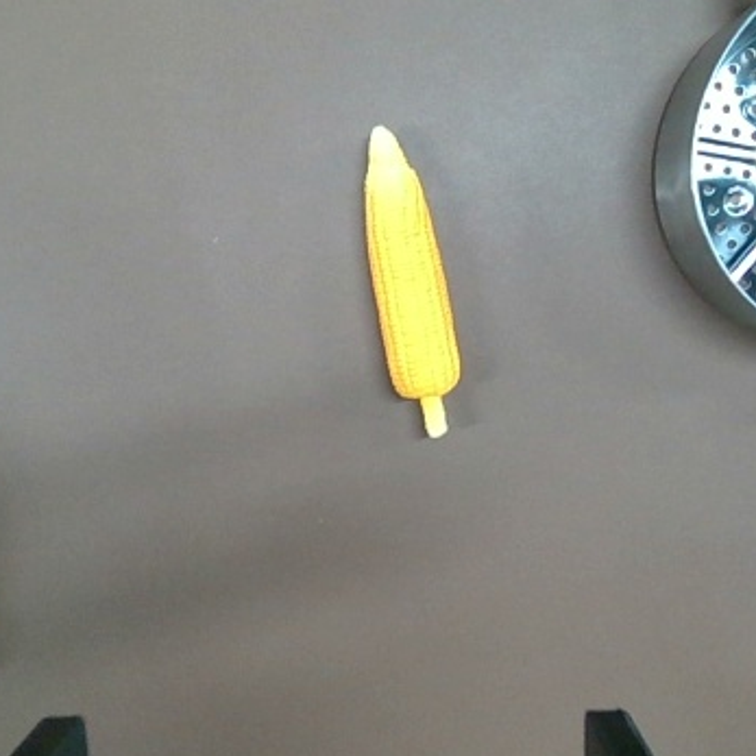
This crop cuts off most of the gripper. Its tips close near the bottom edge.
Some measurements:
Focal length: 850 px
The side offset from the fingertips to the corn works out to 2 cm right.
Along the tool axis, the corn sits beyond the tool tip by 40 cm.
